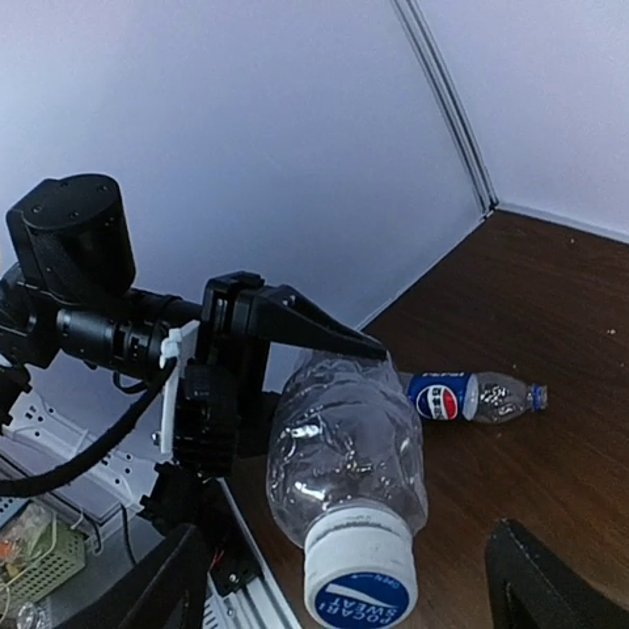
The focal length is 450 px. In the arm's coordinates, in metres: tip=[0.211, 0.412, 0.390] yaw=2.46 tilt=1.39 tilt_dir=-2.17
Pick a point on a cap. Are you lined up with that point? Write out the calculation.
Cap: pixel (362, 586)
Spot straight below the gripper: (365, 563)
Gap right in the picture ≈ -0.003 m
Gap up in the picture ≈ -0.005 m
Picture right, in the arm's axes = (cos(yaw), sin(yaw)) = (cos(2.46), sin(2.46)) = (-0.777, 0.630)
Picture up, in the arm's axes = (-sin(yaw), cos(yaw)) = (-0.630, -0.777)
Move = gap right × picture right + gap up × picture up = -0.003 × (-0.777, 0.630) + (-0.005) × (-0.630, -0.777) = (0.005, 0.002) m
Target = tip + move = (0.211, 0.412) + (0.005, 0.002) = (0.216, 0.414) m
Length of the move = √(0.005² + 0.002²) = 0.005 m
Lined up (within 0.02 m)? 0.005 < 0.02, so yes
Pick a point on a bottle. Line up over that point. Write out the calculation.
Bottle: pixel (347, 497)
Spot straight below the gripper: (365, 563)
Gap right in the picture ≈ -0.012 m
Gap up in the picture ≈ 0.032 m
Picture right, in the arm's axes = (cos(yaw), sin(yaw)) = (cos(2.46), sin(2.46)) = (-0.777, 0.630)
Picture up, in the arm's axes = (-sin(yaw), cos(yaw)) = (-0.630, -0.777)
Move = gap right × picture right + gap up × picture up = -0.012 × (-0.777, 0.630) + 0.032 × (-0.630, -0.777) = (-0.011, -0.032) m
Target = tip + move = (0.211, 0.412) + (-0.011, -0.032) = (0.200, 0.380) m
Length of the move = √((-0.011)² + (-0.032)²) = 0.034 m
Already lined up (within 0.02 m)? 0.034 ≥ 0.02, so no
